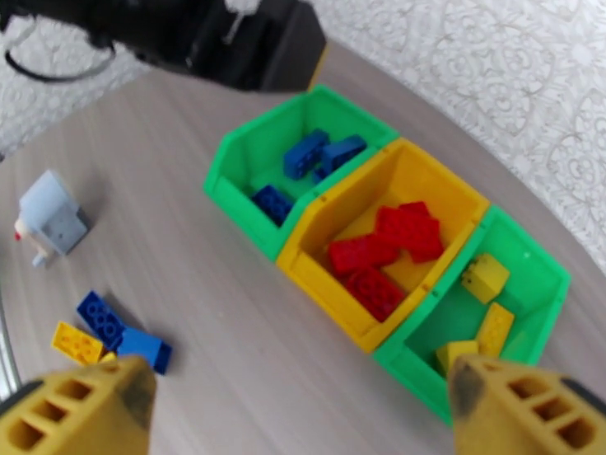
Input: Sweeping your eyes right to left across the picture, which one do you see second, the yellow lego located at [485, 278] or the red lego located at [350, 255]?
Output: the red lego
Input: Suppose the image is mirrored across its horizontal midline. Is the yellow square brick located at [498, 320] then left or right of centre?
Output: right
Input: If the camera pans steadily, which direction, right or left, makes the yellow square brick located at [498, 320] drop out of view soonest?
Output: left
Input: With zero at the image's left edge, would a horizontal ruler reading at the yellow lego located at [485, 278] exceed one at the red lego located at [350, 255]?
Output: yes
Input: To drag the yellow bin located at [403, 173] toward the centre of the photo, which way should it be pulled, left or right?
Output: left
